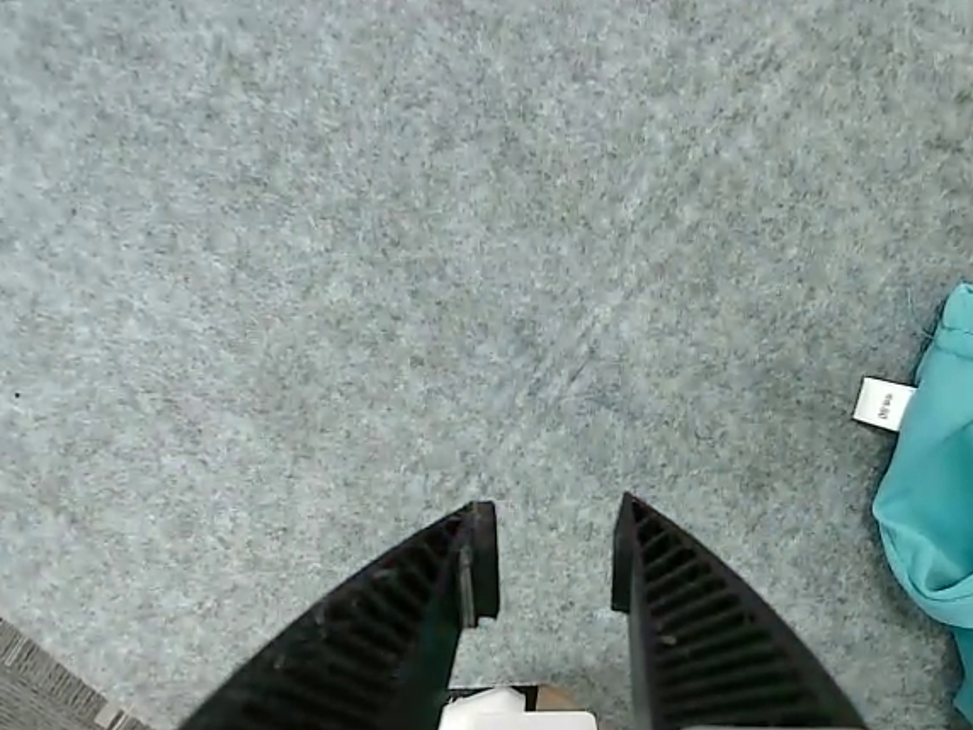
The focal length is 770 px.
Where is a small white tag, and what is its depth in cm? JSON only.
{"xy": [885, 405], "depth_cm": 23.8}
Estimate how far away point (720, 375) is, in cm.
24.4
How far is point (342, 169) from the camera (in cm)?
23.2
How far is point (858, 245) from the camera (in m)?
0.234
